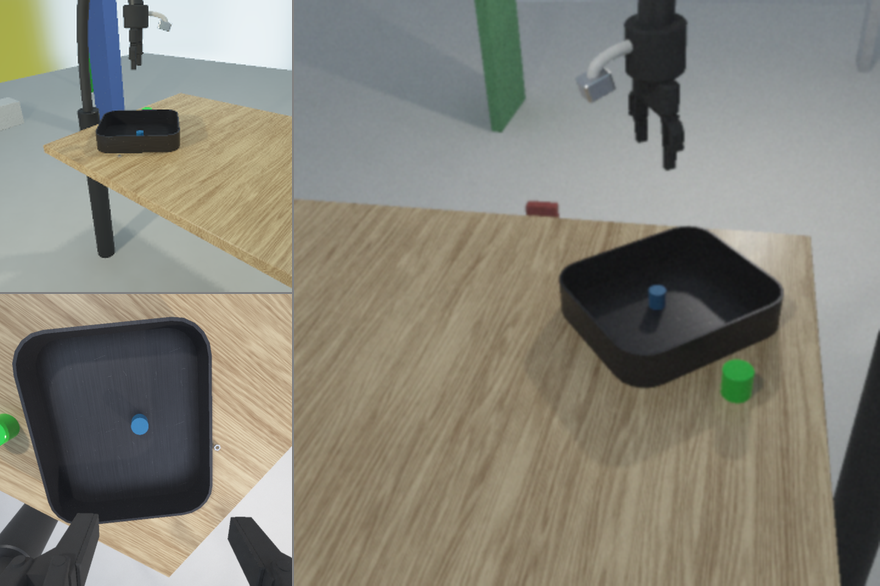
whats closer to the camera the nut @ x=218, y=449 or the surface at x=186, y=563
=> nut @ x=218, y=449
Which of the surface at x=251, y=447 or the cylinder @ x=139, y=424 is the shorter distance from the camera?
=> cylinder @ x=139, y=424
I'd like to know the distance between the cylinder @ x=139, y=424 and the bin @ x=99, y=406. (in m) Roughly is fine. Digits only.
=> 0.07
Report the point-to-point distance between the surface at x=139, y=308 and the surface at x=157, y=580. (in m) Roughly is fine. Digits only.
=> 1.58
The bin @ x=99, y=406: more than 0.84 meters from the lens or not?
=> No.
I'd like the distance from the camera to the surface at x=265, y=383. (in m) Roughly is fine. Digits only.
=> 0.34
